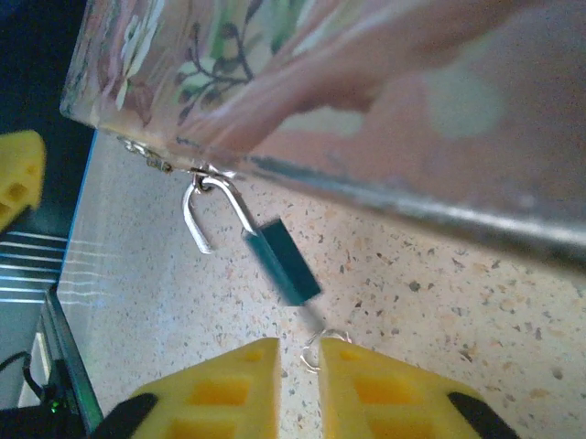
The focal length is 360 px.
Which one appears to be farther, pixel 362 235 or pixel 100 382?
pixel 100 382

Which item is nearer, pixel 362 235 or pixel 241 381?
pixel 241 381

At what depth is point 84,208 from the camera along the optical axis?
514mm

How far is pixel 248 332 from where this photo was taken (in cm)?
17.4

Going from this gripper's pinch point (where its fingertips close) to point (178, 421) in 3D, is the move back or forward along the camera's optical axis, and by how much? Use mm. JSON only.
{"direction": "back", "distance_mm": 34}

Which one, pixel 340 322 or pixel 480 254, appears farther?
pixel 340 322

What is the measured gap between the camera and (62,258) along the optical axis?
2.013 feet

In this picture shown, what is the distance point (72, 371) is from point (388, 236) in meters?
0.413

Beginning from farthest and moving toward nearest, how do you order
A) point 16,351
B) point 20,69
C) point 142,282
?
point 16,351 → point 20,69 → point 142,282

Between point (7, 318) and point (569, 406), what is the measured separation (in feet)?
2.417

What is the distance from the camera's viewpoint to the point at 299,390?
0.467 feet

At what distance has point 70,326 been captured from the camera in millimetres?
447

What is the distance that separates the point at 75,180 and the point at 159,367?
0.496m

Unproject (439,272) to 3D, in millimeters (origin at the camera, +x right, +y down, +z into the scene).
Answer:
(45, 15, 109)

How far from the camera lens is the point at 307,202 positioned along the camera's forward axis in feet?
0.524

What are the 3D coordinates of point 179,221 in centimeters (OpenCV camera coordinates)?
(-8.3, -0.1, 25.8)

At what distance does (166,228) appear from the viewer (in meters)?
0.273

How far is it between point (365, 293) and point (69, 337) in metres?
0.460

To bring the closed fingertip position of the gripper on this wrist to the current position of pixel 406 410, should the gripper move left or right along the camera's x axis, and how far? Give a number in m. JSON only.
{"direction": "right", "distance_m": 0.017}

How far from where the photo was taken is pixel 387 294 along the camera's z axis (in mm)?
121

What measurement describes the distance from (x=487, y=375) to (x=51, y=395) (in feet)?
1.527

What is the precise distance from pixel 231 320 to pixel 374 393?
0.125 m

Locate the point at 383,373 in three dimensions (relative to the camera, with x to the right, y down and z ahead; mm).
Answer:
(18, 30, 71)

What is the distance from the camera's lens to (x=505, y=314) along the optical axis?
0.094 meters

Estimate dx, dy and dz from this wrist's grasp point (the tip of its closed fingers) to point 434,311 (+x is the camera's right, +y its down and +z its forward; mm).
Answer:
(41, -8, 15)

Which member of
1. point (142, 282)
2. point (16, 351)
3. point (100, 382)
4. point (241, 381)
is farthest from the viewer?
point (16, 351)

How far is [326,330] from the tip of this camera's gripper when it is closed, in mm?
47
